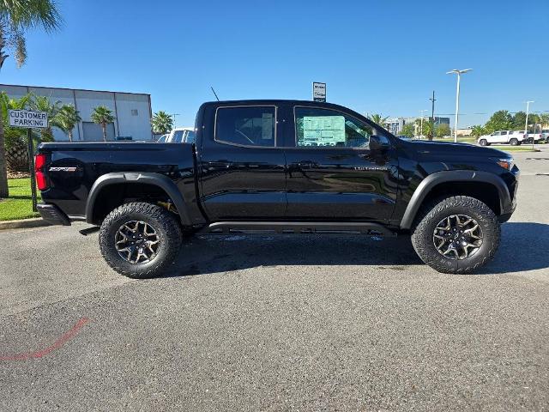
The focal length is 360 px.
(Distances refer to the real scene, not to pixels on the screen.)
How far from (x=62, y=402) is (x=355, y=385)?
180 centimetres

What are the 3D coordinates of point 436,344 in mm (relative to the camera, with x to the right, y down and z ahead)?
(1213, 1039, 2705)

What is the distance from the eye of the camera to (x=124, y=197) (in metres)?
4.35

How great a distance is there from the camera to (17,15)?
30.0 feet

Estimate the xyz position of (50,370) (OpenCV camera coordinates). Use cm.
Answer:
(-154, 113, 248)

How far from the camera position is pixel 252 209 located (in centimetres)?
411

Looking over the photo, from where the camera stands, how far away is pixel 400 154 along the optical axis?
400cm

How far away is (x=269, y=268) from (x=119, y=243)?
176 cm

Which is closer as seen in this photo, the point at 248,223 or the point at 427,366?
the point at 427,366

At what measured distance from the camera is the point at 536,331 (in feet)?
9.36

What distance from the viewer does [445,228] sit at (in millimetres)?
4074

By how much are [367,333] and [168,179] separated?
2557 millimetres

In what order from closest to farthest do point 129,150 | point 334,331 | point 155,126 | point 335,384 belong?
point 335,384 → point 334,331 → point 129,150 → point 155,126

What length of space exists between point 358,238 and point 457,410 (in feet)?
12.1

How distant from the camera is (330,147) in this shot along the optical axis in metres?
4.03

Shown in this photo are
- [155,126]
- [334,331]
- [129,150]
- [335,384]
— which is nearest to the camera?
[335,384]

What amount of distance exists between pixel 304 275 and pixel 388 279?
0.93m

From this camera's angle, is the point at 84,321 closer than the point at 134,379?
No

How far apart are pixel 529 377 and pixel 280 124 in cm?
313

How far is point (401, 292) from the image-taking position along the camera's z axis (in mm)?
3643

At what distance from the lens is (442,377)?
234cm

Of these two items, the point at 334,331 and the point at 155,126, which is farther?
the point at 155,126

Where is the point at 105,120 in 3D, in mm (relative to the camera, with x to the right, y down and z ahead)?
(-23188, -11682, 49344)
